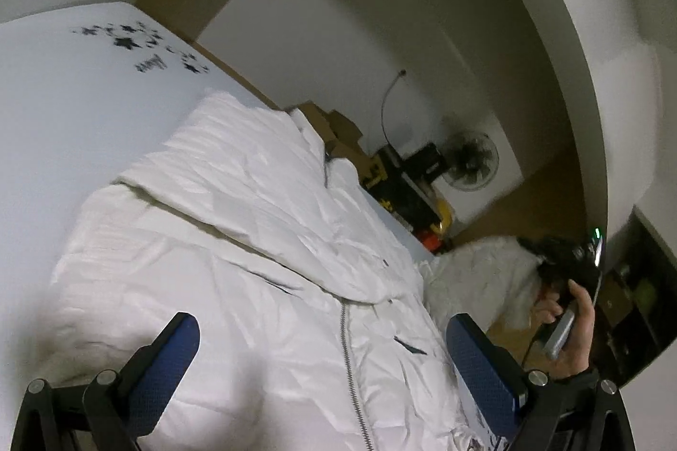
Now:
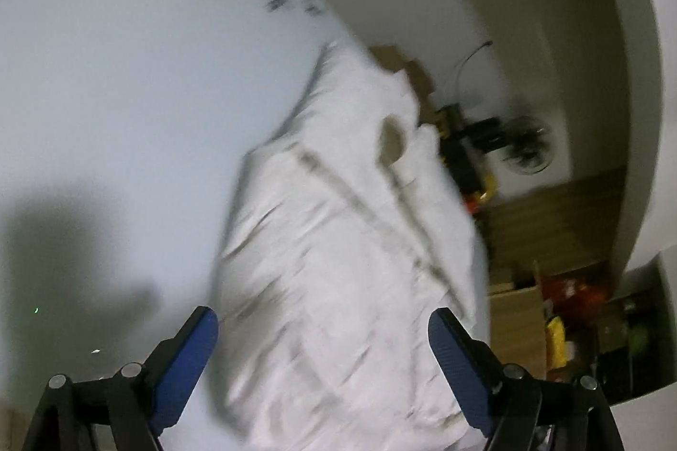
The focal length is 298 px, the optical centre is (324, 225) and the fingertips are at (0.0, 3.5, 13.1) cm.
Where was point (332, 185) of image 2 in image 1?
[177, 217]
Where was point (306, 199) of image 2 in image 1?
[133, 235]
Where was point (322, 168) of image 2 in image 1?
[156, 199]
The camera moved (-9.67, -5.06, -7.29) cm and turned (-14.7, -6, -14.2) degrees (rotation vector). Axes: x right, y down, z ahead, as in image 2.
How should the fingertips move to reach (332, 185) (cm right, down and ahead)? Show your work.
Same point in image 1: (177, 217)
Lens distortion: too large to triangulate
Depth by eye ~ 29.4 cm
Right of the camera = (x - centre x) * depth / focal length = (332 - 324) * 29.4 / 298 = 0.8 cm
Down from the camera = (y - centre y) * depth / focal length = (185 - 225) * 29.4 / 298 = -3.9 cm
Offset = (right, down, depth) - fingertips = (0.8, -3.9, 29.4) - (0.0, 3.5, 13.1) = (0.8, -7.4, 16.3) cm
Would closing now pinch that exact spot? no
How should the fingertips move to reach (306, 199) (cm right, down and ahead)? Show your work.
Same point in image 1: (133, 235)
Lens distortion: too large to triangulate
Depth by eye ~ 26.6 cm
Right of the camera = (x - centre x) * depth / focal length = (306 - 324) * 26.6 / 298 = -1.6 cm
Down from the camera = (y - centre y) * depth / focal length = (199 - 225) * 26.6 / 298 = -2.3 cm
Offset = (right, down, depth) - fingertips = (-1.6, -2.3, 26.6) - (0.0, 3.5, 13.1) = (-1.6, -5.8, 13.5) cm
Would closing now pinch that exact spot? no
